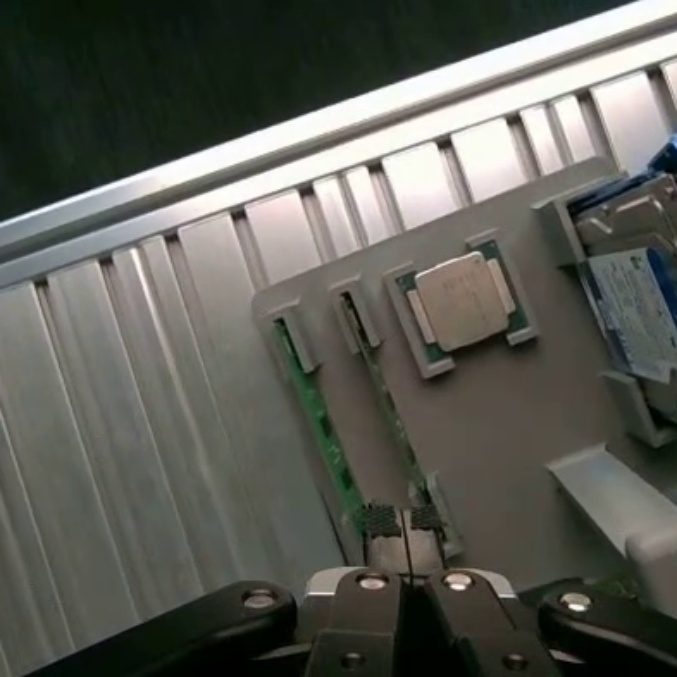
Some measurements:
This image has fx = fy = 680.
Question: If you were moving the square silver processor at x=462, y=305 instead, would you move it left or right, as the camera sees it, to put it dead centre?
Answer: Left.

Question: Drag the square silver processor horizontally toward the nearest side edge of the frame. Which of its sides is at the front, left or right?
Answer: Right.

